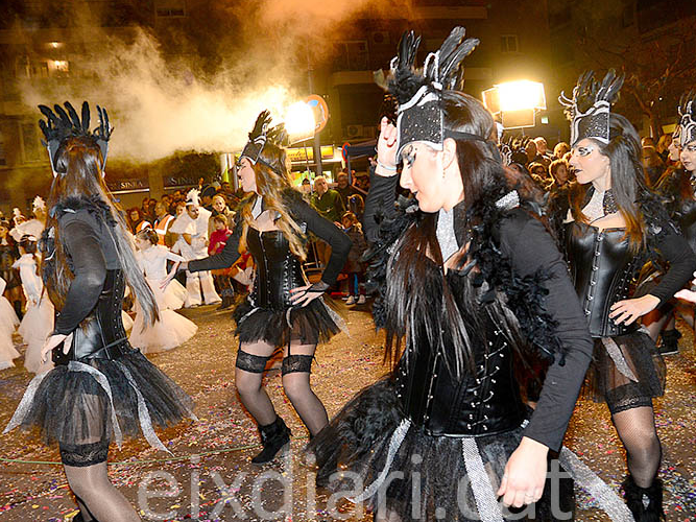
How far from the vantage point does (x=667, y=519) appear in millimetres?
3349

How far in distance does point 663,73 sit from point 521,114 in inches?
439

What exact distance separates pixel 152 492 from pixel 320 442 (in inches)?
91.9

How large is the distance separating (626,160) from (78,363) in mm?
3017

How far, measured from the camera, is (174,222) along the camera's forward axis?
13698 mm

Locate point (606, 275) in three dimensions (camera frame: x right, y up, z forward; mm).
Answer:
(1351, -74, 3242)

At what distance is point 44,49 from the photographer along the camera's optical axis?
3095 cm

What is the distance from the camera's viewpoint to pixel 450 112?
2.07 m

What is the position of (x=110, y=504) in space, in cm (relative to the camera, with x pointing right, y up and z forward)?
(-110, -112, 283)

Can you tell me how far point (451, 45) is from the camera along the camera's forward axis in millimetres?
2105

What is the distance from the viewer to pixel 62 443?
2866mm

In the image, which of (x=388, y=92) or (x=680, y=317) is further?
(x=680, y=317)

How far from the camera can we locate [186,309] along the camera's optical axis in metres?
12.4

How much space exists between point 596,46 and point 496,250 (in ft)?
96.0

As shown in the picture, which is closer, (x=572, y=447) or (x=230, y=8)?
(x=572, y=447)

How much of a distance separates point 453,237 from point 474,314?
273mm

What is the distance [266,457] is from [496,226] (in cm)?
309

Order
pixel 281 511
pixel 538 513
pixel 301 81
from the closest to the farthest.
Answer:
pixel 538 513 → pixel 281 511 → pixel 301 81

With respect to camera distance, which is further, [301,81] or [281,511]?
[301,81]

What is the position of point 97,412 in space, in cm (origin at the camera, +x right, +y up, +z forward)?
(-119, -72, 294)

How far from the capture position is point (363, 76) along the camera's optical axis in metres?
34.8

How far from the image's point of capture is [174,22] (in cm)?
3019

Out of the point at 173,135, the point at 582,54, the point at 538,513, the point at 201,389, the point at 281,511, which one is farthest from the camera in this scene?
the point at 582,54
